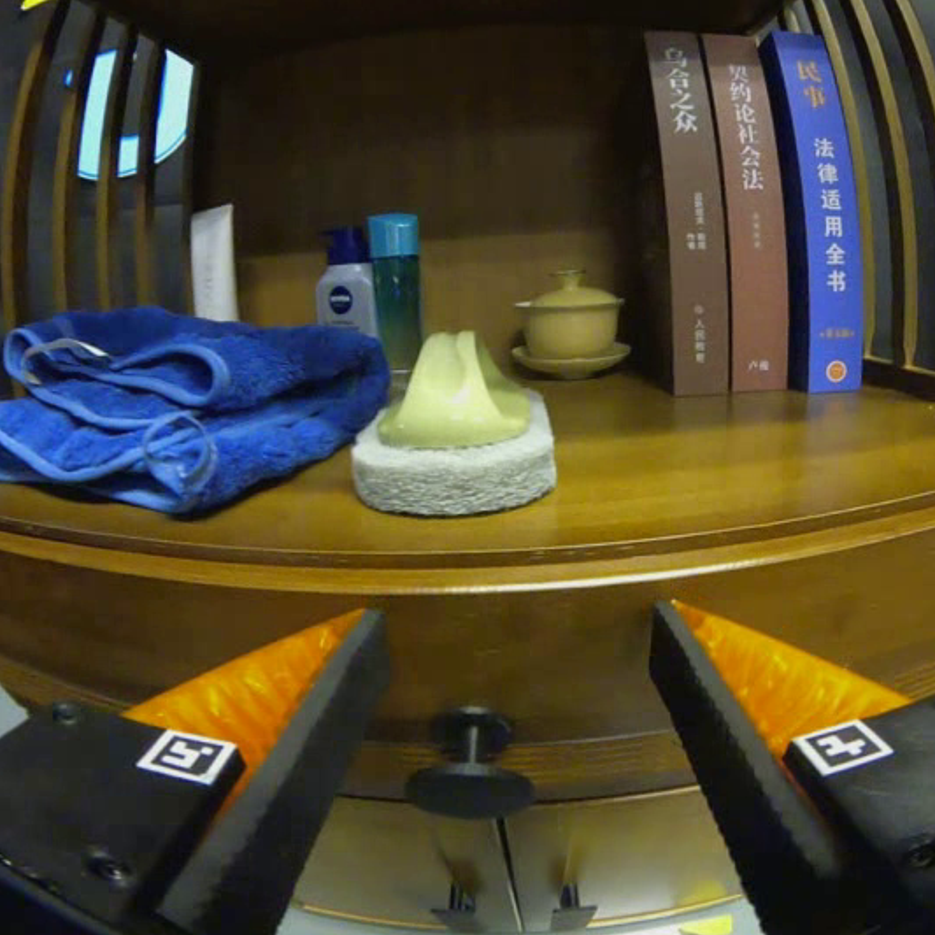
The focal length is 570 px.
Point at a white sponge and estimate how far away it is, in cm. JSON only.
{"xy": [490, 478], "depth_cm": 18.3}
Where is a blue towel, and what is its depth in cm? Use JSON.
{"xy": [232, 411], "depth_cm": 21.6}
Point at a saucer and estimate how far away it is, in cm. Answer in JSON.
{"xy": [567, 367], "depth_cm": 40.4}
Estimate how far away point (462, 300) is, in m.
0.49
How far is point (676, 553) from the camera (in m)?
0.15
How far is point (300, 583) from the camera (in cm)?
14.6
